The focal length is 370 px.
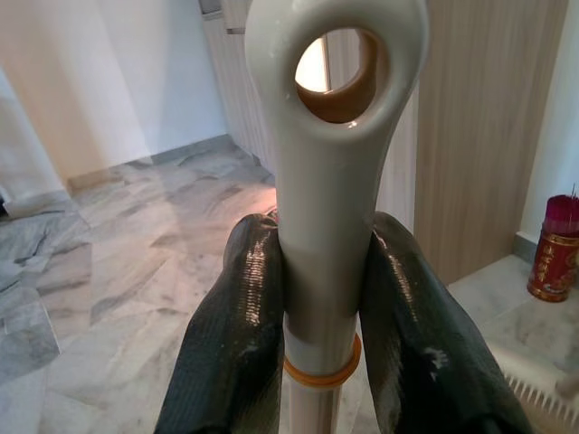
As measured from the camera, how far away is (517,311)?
39.69 inches

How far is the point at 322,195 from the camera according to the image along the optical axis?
0.067 m

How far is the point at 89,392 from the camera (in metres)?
0.978

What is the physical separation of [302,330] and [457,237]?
3.497 ft

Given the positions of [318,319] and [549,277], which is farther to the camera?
[549,277]

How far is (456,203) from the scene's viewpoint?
98.5 centimetres

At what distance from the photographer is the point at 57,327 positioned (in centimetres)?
121.8

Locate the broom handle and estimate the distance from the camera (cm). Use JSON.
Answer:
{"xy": [330, 181], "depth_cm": 6.5}

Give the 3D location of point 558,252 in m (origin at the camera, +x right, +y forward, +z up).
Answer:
(0.673, 0.940, -0.098)

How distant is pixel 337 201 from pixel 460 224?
1.063 metres

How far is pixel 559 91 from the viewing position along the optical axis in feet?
3.068

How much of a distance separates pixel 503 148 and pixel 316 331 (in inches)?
41.56

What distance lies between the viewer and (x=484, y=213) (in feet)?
3.472

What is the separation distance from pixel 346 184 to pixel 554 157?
1168 mm

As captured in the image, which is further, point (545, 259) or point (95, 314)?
point (95, 314)

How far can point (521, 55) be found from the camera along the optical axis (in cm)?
86.0

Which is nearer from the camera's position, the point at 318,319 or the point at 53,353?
the point at 318,319

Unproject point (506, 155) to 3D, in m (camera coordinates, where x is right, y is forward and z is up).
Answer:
(0.567, 0.988, 0.155)
